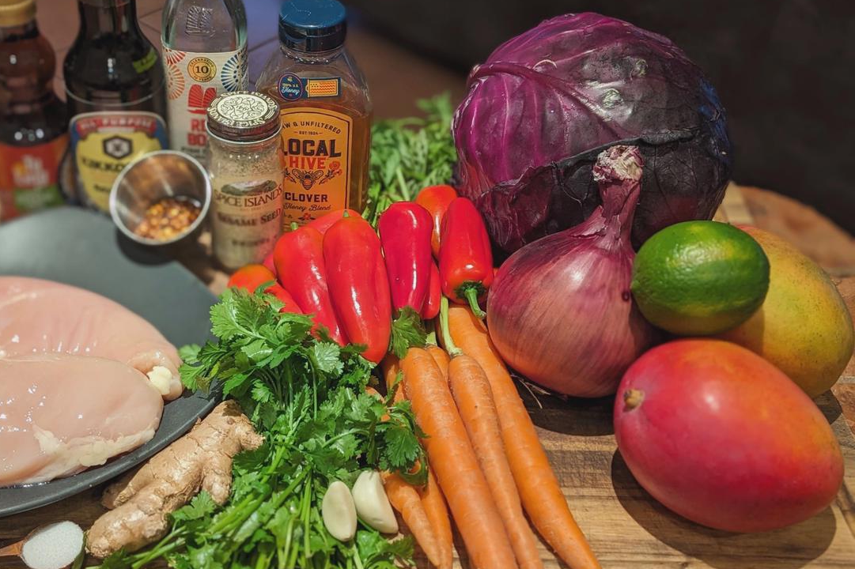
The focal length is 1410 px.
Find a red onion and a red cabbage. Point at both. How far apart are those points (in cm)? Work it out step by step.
Red onion: at (576, 294), depth: about 77.0 cm
Red cabbage: at (582, 118), depth: about 79.7 cm
Gap across the image: about 9.9 cm
Depth gap = 79.7 - 77.0 = 2.7 cm
Total distance = sqrt(gap across the image^2 + depth gap^2) = sqrt(9.9^2 + 2.7^2) = 10.3 cm
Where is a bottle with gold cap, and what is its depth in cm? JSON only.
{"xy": [19, 96], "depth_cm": 91.9}
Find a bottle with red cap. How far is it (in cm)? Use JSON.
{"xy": [109, 63], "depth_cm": 88.5}
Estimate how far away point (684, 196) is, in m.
0.801
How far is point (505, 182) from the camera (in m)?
0.830
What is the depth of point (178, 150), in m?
0.920
